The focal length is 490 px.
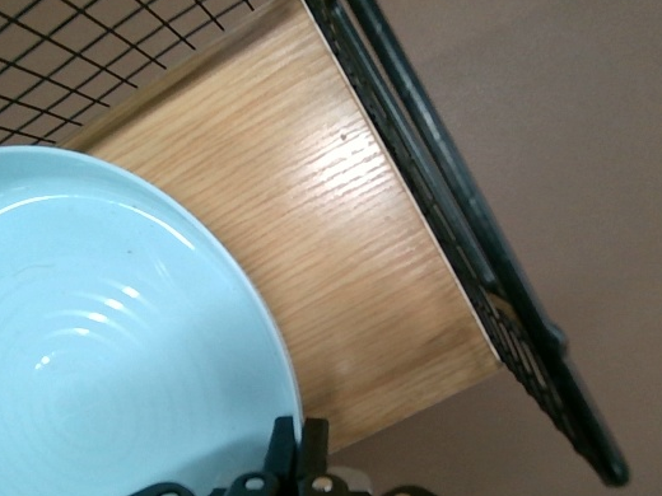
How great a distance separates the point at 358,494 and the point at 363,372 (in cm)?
6.2

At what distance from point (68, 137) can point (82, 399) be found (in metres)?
0.10

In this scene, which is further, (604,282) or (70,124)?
(70,124)

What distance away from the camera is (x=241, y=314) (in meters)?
0.16

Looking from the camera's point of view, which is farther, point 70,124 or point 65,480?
point 70,124

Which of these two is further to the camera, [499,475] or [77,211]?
[499,475]

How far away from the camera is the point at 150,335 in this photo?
6.77 inches

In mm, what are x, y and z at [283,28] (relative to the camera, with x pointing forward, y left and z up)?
(177, 17, 77)

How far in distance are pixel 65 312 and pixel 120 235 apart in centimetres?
3.8

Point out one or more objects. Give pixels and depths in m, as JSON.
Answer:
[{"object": "plate", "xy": [78, 345], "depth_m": 0.178}]

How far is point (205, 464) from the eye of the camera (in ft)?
0.56

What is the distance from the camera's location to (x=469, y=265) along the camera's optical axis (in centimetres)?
14.0

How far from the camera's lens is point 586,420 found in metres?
0.08

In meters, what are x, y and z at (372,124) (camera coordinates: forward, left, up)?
(0.177, -0.015, 0.044)

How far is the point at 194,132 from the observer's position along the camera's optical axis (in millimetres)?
183

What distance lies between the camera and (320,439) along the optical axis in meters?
0.14

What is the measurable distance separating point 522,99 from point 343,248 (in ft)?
0.68

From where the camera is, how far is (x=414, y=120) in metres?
0.08
